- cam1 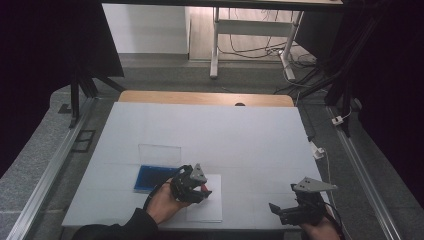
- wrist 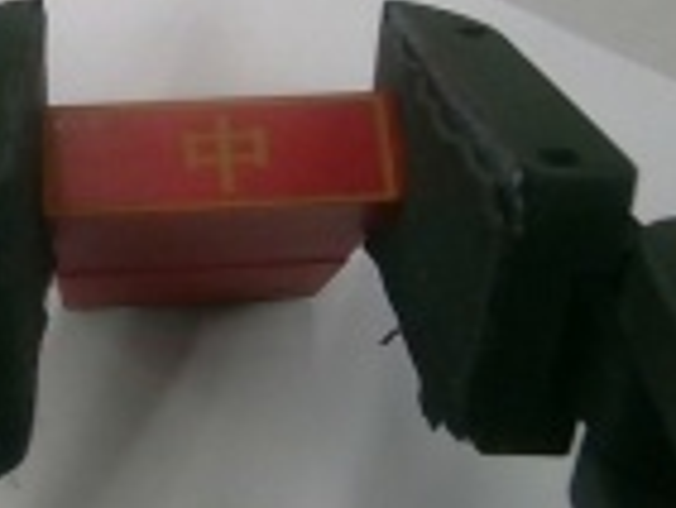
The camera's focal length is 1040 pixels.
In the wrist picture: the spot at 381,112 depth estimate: 11 centimeters
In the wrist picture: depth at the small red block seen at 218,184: 10 centimeters
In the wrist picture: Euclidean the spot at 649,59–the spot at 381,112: 6 centimeters
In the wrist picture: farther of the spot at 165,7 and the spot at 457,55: the spot at 165,7
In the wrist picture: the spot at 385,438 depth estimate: 13 centimeters
